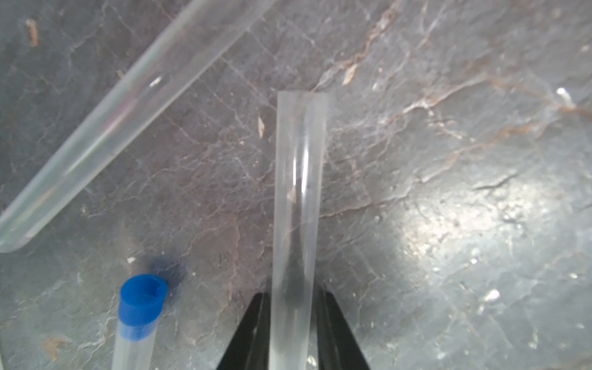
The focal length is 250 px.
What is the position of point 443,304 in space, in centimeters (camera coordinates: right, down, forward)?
(5.2, 3.9, 9.3)

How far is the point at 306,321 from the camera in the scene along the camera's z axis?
0.102 m

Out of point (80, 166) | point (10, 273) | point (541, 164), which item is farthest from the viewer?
point (10, 273)

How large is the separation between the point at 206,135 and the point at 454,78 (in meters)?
0.081

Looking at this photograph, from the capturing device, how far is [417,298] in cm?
9.3

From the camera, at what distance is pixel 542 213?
8.0cm

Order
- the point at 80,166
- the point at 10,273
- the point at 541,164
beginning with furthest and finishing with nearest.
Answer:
1. the point at 10,273
2. the point at 80,166
3. the point at 541,164

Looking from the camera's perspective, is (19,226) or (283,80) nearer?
(283,80)

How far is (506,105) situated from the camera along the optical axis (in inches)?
2.87

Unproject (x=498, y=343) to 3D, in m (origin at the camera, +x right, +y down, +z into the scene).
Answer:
(0.071, 0.052, 0.094)

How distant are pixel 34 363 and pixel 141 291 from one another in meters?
0.094

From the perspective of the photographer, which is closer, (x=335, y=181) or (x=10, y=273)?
(x=335, y=181)

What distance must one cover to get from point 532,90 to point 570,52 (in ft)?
0.039

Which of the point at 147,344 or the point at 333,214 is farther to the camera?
the point at 147,344

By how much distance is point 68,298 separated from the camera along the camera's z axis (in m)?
0.119

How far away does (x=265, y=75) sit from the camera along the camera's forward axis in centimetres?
7.9

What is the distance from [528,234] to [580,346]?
4.3 cm

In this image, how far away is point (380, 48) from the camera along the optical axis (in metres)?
0.073

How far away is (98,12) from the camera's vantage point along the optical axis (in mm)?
81

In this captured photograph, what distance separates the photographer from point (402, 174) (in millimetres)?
82

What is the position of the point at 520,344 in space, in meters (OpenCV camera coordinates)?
(0.078, 0.052, 0.093)

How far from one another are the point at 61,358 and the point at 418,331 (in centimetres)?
17.1

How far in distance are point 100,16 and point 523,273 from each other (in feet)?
0.537
